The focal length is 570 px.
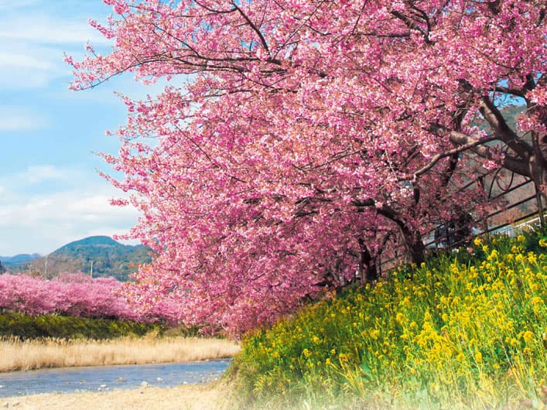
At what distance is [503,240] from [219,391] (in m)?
5.81

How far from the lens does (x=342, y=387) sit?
536 cm

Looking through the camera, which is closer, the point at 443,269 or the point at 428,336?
the point at 428,336

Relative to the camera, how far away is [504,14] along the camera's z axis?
6.68 metres

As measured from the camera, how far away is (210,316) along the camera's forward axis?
44.0ft

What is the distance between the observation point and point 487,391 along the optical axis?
3.83 meters

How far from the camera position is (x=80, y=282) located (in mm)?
60598

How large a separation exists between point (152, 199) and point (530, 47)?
6.05m

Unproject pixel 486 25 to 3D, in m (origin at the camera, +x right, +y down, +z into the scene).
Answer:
(2.43, -2.06, 6.81)

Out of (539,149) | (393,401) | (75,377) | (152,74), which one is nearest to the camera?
(393,401)

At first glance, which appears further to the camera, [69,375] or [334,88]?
[69,375]

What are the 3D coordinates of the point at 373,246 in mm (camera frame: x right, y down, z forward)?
(1970, 823, 11609)

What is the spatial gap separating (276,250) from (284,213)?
2299 millimetres

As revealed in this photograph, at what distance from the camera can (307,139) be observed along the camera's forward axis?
7.12m

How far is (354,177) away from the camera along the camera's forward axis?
730cm

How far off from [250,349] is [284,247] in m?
2.00

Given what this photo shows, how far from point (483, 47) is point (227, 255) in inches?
173

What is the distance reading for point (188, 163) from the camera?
28.6 ft

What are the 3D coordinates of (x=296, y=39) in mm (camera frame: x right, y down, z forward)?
(332, -2427, 8449)

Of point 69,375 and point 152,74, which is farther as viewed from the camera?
point 69,375

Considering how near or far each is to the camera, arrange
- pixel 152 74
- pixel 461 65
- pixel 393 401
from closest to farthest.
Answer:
pixel 393 401
pixel 461 65
pixel 152 74

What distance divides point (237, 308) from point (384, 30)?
6.47 metres

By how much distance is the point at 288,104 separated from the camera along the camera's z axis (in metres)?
7.51
